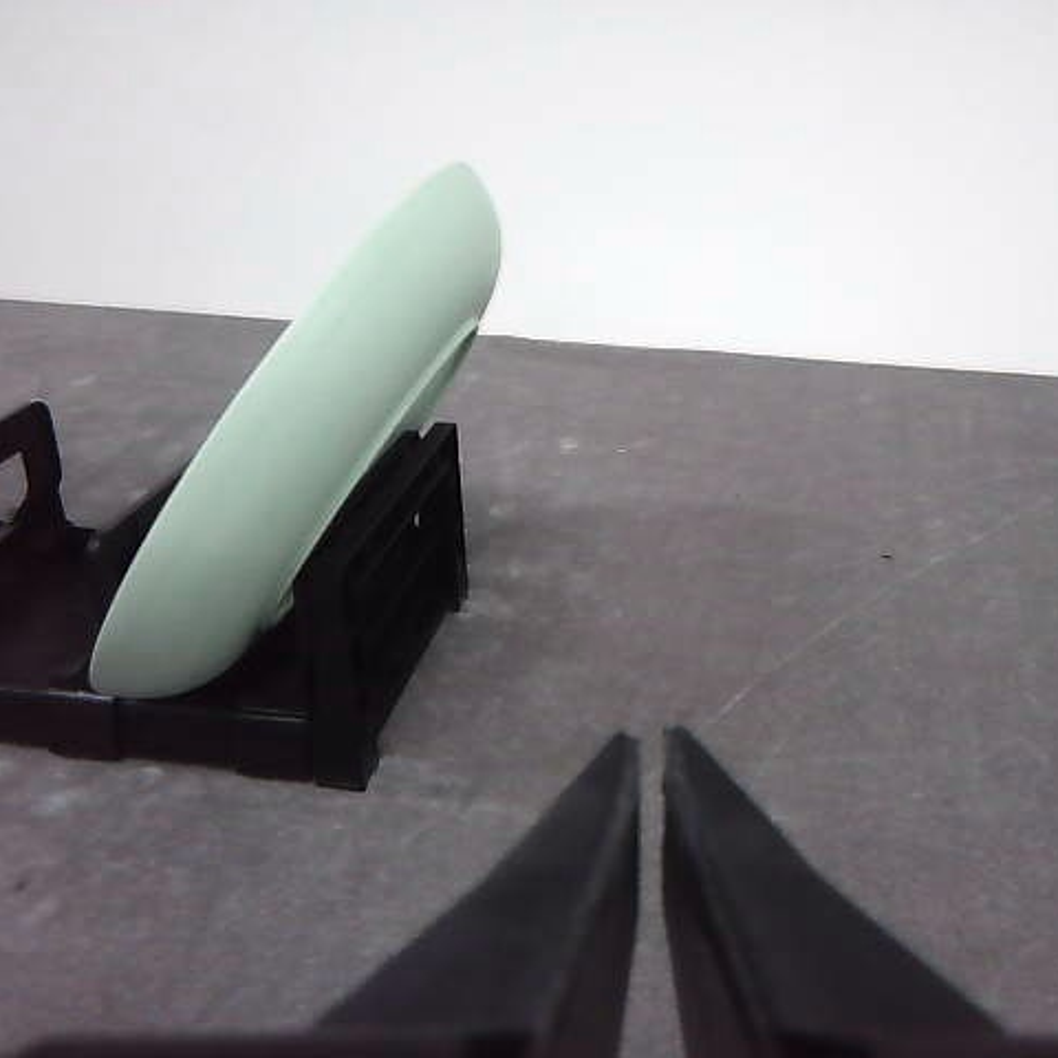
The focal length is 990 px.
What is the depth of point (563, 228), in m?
0.699
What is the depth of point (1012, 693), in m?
0.370
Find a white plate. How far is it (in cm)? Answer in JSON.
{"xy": [353, 375], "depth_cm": 24.3}
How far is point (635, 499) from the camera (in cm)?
50.3
